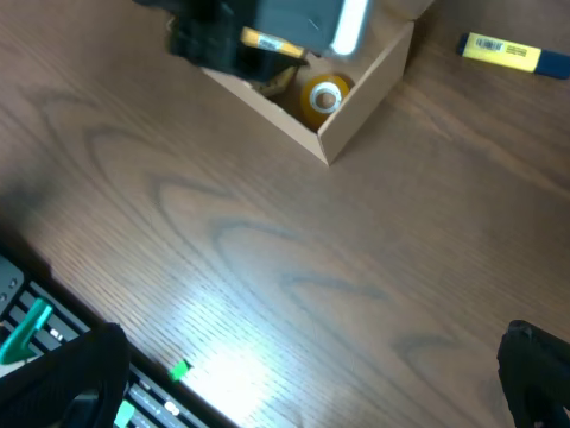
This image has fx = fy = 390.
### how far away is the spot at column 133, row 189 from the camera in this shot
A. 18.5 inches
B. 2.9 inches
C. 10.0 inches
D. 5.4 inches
A. 18.5 inches

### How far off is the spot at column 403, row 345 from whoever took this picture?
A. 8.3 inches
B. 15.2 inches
B. 15.2 inches

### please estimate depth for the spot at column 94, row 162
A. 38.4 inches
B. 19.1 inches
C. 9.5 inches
B. 19.1 inches

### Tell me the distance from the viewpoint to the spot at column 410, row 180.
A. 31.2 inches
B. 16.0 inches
B. 16.0 inches

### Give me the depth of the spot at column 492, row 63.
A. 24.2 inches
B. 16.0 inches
B. 16.0 inches

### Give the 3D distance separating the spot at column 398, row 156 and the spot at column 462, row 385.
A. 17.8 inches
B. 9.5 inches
B. 9.5 inches

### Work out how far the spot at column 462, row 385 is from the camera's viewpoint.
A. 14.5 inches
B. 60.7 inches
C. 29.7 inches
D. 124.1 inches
A. 14.5 inches

